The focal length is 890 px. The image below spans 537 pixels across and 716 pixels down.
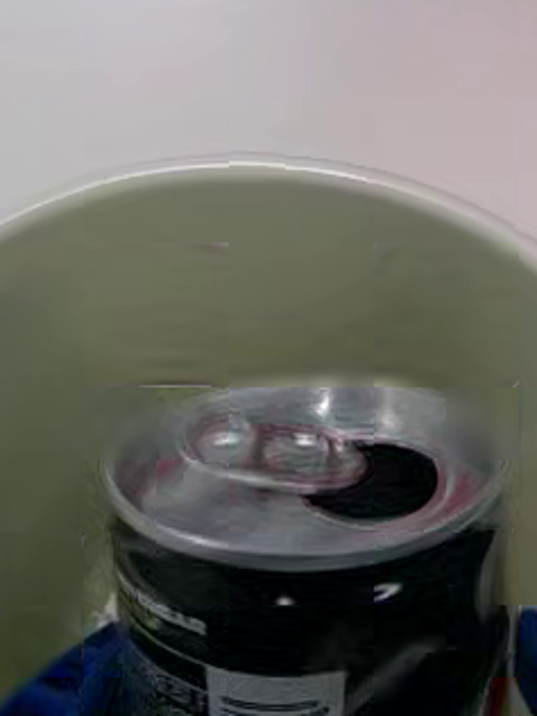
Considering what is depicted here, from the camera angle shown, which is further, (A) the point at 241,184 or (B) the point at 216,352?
(B) the point at 216,352

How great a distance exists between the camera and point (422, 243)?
8.04 inches

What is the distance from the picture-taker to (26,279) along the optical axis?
0.687 ft

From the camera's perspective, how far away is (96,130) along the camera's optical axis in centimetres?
48.5

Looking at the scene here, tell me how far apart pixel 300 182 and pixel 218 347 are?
0.223ft

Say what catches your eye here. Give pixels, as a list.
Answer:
- black can (313,660)

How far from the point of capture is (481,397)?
23.0 centimetres

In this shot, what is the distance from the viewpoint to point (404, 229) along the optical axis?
0.20 m

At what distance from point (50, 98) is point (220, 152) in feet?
0.32

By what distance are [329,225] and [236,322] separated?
0.154 feet

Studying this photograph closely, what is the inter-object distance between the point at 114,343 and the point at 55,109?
28.7 cm

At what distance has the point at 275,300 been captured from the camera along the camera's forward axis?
23.7 cm

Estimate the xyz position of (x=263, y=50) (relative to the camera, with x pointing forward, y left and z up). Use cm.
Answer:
(50.2, 0.2, 17.0)

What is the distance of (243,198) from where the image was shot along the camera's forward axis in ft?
0.68

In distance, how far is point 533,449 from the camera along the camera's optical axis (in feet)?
0.74

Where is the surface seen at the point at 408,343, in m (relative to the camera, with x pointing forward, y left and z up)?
(0.233, -0.037, 0.004)

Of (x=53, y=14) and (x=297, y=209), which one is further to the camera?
(x=53, y=14)

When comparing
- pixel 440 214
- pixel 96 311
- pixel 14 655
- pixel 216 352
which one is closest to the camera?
pixel 440 214
